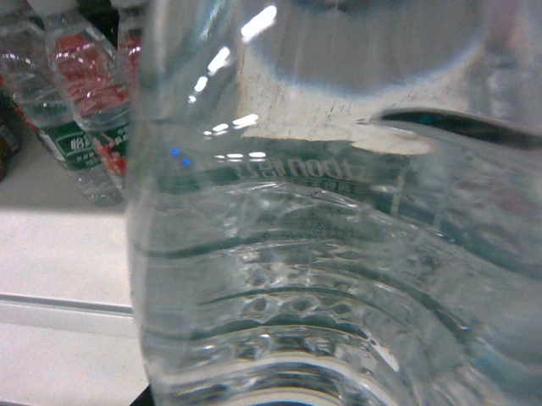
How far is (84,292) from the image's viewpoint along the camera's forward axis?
331mm

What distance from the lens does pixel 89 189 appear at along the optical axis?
0.395 metres

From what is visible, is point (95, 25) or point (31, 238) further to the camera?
point (31, 238)

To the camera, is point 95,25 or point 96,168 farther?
point 96,168

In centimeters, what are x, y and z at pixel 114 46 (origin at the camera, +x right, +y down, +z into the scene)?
(-14.0, -14.3, 28.9)

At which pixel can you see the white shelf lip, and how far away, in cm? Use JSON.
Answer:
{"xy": [51, 309], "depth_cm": 32.7}

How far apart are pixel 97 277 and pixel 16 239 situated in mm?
142

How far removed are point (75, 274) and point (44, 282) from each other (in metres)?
0.032

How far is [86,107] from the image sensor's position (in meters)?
0.296

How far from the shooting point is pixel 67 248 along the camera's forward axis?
37.6 cm

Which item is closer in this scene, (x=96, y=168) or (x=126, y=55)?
(x=126, y=55)

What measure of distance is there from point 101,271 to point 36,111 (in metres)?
0.169

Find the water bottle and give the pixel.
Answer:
[339,255]

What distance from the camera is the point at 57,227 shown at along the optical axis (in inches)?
15.85

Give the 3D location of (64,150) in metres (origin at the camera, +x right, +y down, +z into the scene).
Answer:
(-0.221, -0.064, 0.350)

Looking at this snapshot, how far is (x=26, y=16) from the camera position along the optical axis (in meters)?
0.293

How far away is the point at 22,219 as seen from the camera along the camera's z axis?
1.380 feet

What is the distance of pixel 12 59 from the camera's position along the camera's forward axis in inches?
11.82

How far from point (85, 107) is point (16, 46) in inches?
3.18
